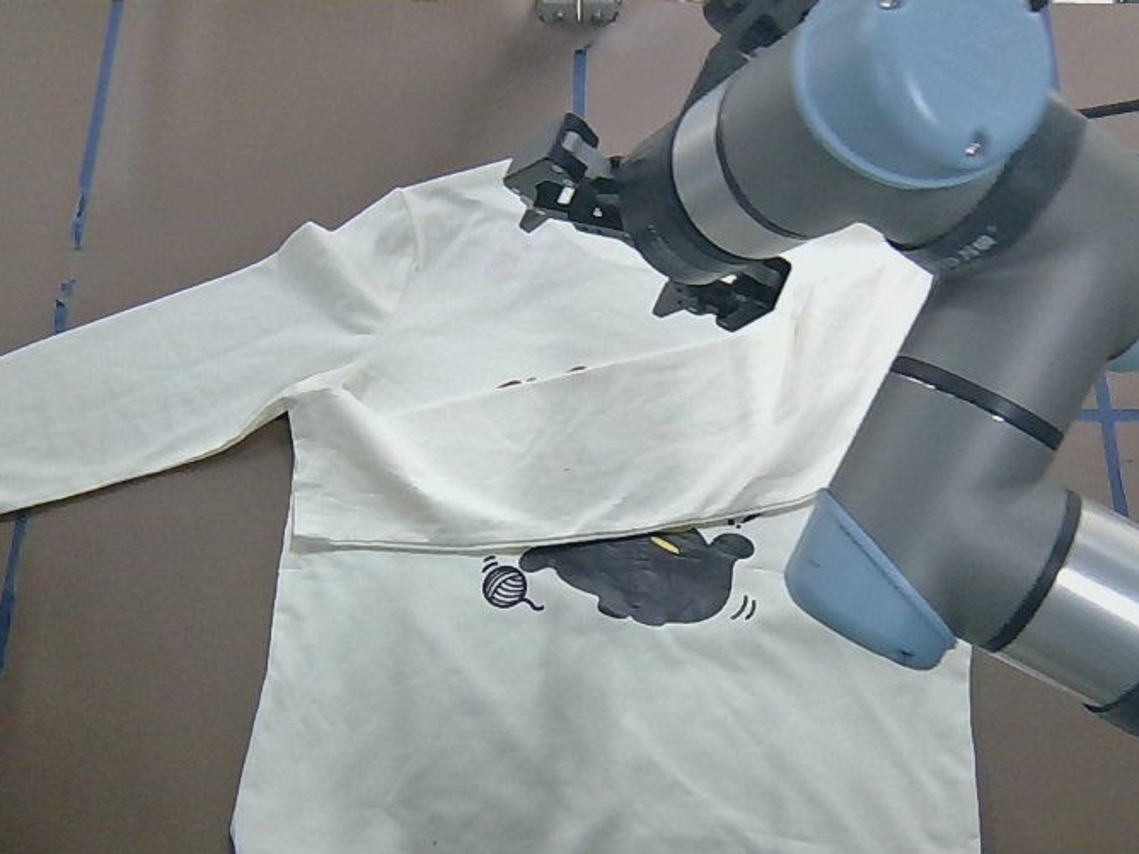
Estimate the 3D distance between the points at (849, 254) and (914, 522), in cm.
53.8
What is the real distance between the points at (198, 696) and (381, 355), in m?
0.28
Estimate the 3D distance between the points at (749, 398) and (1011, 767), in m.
0.33
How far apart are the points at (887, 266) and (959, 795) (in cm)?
41.2
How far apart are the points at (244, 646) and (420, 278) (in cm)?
31.8
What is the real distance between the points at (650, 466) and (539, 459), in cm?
8.2
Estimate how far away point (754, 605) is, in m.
0.84
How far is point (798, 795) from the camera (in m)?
0.80
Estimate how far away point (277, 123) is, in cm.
98.7
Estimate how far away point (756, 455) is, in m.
0.88
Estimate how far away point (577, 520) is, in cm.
86.1
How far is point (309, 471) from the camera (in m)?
0.87
